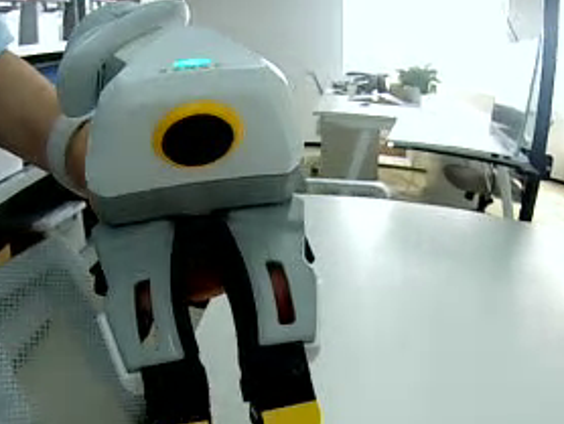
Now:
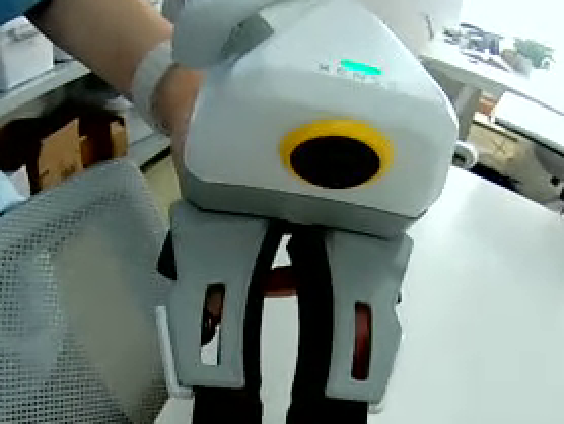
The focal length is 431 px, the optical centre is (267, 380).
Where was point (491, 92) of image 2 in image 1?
[387, 127]
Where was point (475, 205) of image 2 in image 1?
[397, 225]
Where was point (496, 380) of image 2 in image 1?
[455, 365]
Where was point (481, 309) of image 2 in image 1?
[423, 309]
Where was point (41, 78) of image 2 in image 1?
out of view
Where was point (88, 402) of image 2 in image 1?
out of view
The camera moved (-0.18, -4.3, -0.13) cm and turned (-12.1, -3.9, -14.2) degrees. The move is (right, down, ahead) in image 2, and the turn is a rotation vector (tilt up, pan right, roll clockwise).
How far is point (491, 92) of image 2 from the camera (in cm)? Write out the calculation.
In image 1: (387, 127)
Lens distortion: too large to triangulate
Estimated depth ≈ 147.8 cm
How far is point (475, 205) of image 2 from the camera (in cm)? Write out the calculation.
In image 1: (397, 225)
Lens distortion: too large to triangulate
Estimated depth ≈ 53.1 cm
